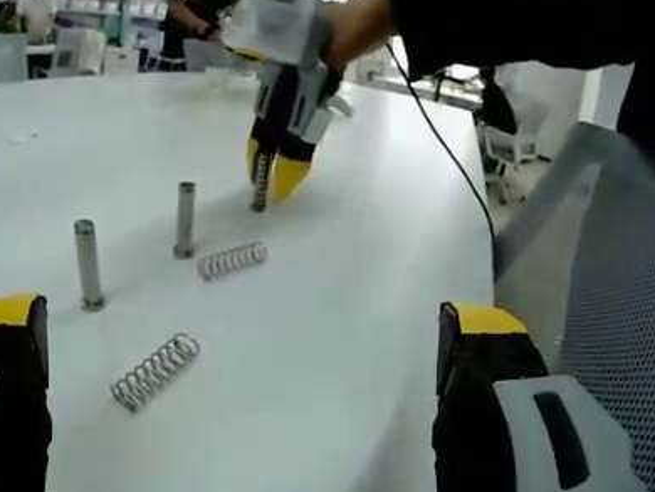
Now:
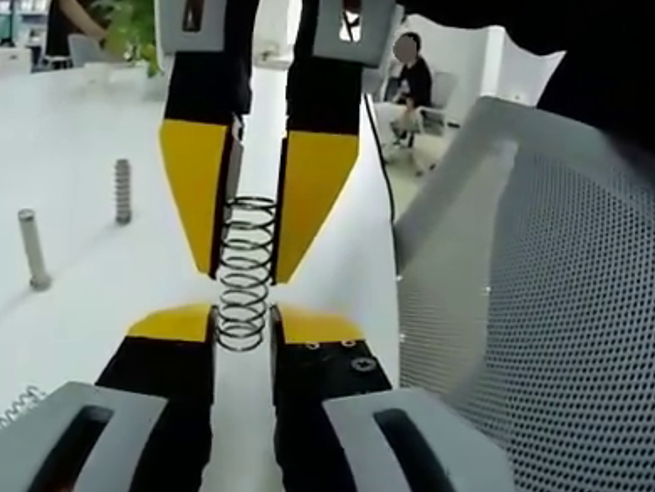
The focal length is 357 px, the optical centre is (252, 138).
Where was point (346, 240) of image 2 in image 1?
[453, 245]
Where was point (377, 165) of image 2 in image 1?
[480, 185]
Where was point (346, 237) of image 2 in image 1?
[453, 242]
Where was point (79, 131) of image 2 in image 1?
[205, 129]
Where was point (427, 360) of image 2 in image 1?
hidden
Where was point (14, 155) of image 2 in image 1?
[143, 142]
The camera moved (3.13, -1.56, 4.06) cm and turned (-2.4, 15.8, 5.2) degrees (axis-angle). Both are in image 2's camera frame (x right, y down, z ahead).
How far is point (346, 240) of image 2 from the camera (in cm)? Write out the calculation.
Same point in image 1: (453, 245)
Lens distortion: too large to triangulate
Depth by eye ≈ 31.0 cm
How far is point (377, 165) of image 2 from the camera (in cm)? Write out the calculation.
Same point in image 1: (480, 185)
Lens distortion: too large to triangulate
Depth by eye ≈ 53.0 cm
